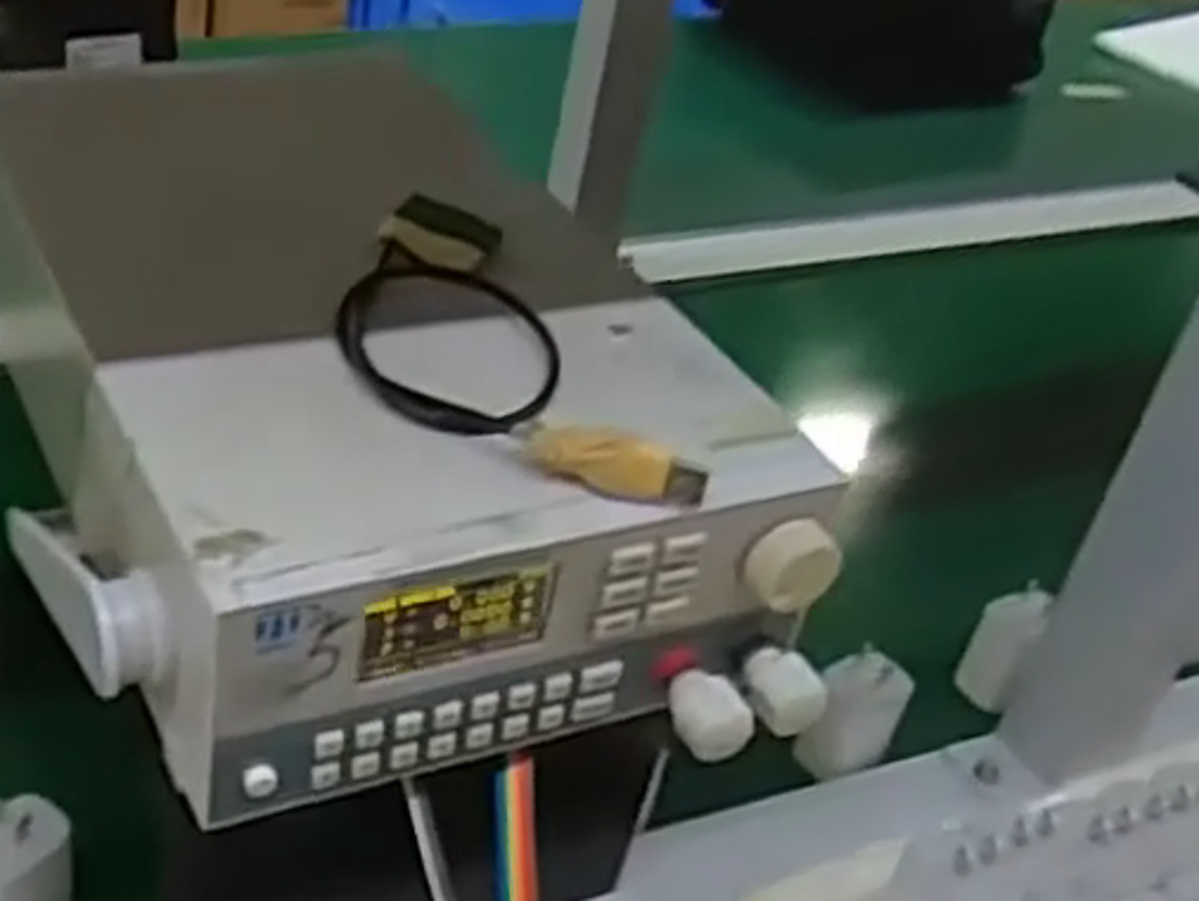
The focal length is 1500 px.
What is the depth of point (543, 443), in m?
0.494
